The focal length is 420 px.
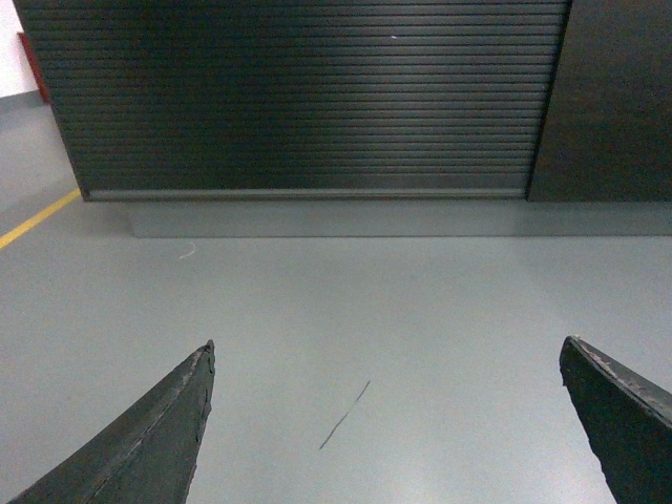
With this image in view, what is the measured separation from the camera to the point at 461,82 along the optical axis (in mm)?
1071

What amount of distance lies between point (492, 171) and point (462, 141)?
12.8cm

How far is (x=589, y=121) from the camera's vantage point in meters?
1.10

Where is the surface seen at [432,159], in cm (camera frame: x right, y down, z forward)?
(24.3, -28.1, 116.6)

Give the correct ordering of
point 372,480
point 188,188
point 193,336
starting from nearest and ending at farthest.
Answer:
point 372,480
point 193,336
point 188,188

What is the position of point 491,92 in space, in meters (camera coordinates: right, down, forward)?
(0.380, -0.432, 1.081)

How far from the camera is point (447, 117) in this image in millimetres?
1112

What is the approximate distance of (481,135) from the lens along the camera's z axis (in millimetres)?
1134

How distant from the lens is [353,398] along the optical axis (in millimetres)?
814

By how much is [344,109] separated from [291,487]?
2.894ft

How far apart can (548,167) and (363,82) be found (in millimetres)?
560

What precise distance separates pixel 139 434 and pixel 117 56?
125.0cm

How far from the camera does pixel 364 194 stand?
121.7cm

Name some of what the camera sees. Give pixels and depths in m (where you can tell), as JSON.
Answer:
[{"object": "dark panel", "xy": [614, 100]}, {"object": "checkout", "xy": [306, 100], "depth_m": 1.097}]

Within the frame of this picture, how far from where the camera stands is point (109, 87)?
109.5 cm

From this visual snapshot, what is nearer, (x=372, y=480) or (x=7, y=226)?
(x=372, y=480)

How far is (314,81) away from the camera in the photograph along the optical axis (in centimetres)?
107.5

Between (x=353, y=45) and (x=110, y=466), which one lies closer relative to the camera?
(x=110, y=466)
